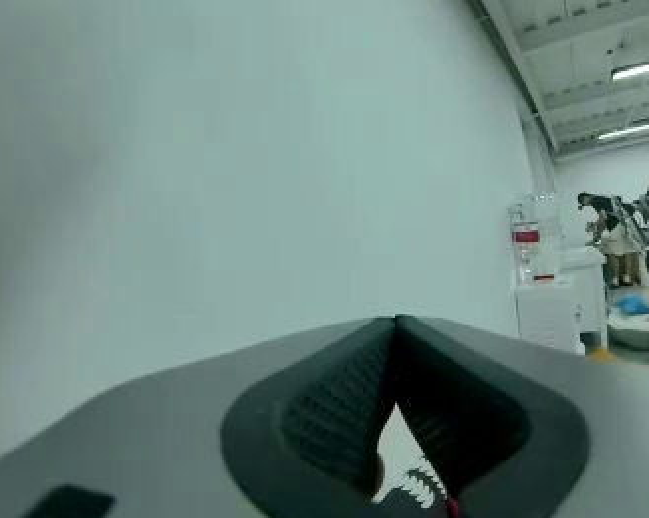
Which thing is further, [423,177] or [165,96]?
[423,177]

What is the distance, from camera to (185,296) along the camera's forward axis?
0.413 m

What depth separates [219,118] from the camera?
1.476 ft

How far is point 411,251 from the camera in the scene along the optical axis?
780mm

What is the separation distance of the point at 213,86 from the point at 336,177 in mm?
298

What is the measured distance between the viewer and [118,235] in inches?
14.18

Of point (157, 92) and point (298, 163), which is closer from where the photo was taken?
point (157, 92)

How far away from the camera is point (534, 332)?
1.325 m

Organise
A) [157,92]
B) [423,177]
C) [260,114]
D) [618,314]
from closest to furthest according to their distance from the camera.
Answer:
1. [157,92]
2. [260,114]
3. [423,177]
4. [618,314]

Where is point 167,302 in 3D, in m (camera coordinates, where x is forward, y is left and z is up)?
(0.397, 0.203, -0.063)

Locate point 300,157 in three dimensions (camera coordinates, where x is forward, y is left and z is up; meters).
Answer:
(0.557, 0.050, 0.190)

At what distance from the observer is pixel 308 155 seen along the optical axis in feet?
1.865

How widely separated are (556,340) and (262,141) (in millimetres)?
1590

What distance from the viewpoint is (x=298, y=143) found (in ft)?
1.820

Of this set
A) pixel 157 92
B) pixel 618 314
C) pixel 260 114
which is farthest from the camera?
pixel 618 314

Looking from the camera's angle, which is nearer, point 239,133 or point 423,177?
point 239,133

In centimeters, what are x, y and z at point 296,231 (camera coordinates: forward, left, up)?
(54.3, 5.0, 4.8)

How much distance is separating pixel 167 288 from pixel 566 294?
61.22 inches

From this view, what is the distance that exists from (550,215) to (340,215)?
4.061 ft

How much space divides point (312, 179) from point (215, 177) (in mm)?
193

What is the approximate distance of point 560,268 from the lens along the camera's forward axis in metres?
1.276

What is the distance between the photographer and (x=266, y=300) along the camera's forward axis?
1.618ft

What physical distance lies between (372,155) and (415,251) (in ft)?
0.934
